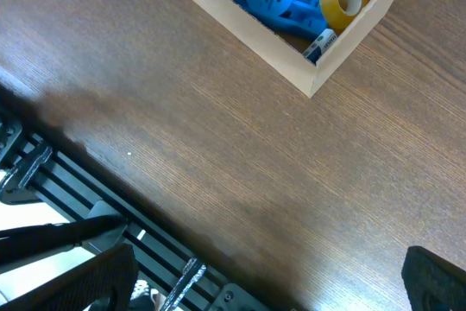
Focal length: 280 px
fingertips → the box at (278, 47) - 21 cm.
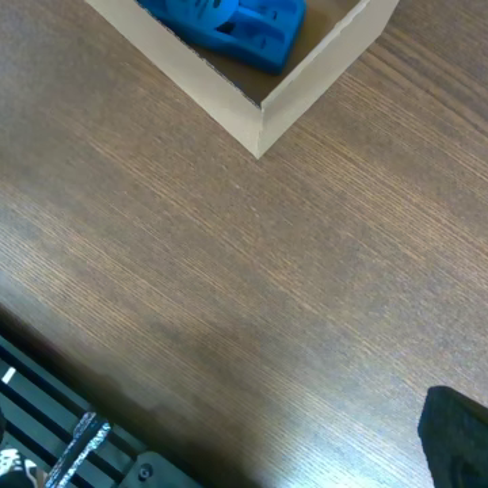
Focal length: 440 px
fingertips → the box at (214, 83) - 21 cm.
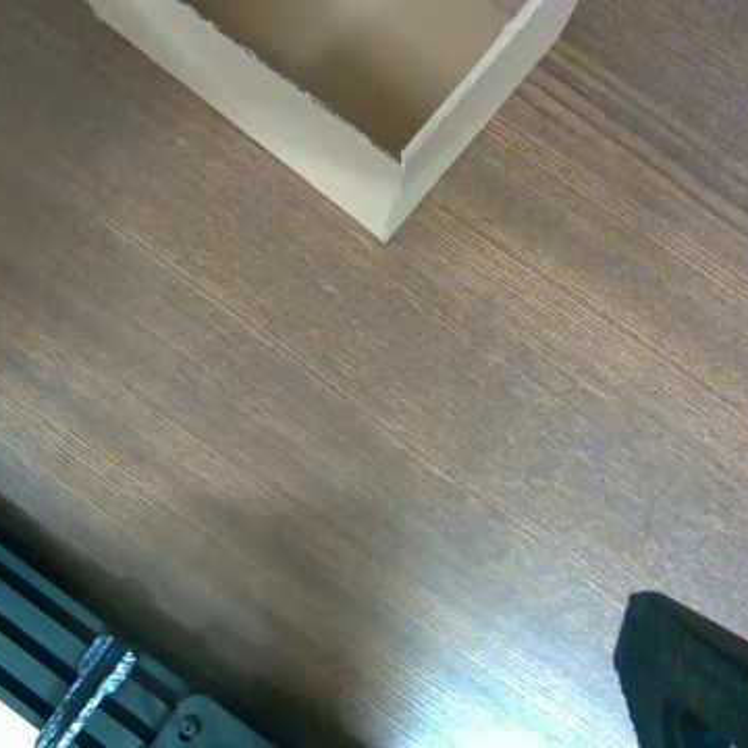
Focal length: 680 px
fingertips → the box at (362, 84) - 31 cm.
